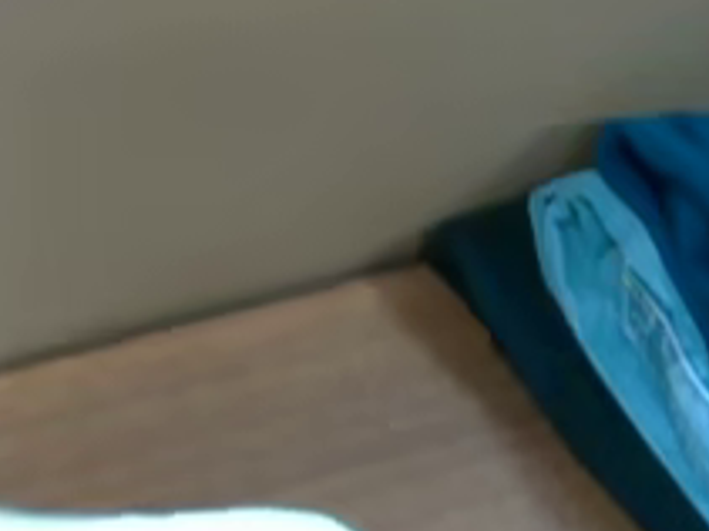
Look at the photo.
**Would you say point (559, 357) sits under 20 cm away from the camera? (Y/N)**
N

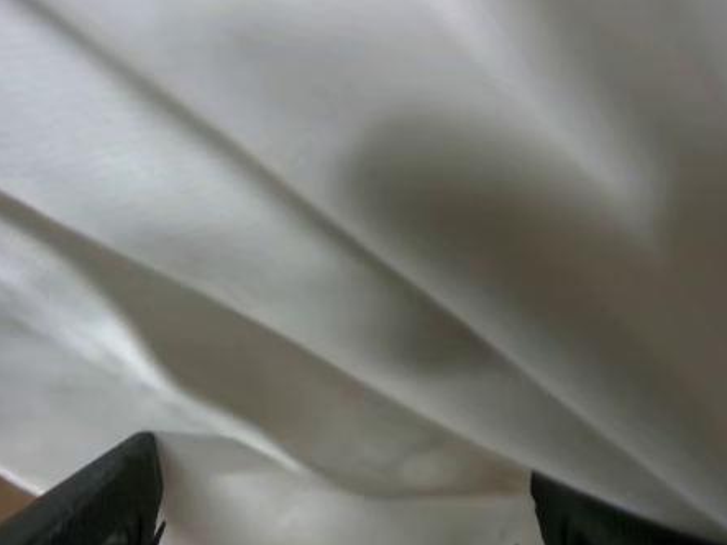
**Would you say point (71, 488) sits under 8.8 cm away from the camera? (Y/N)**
Y

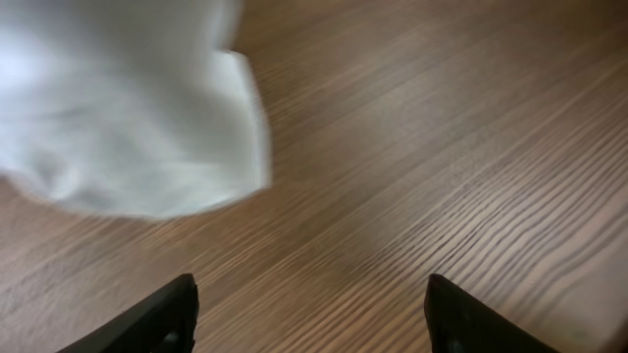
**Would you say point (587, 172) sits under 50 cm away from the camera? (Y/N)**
Y

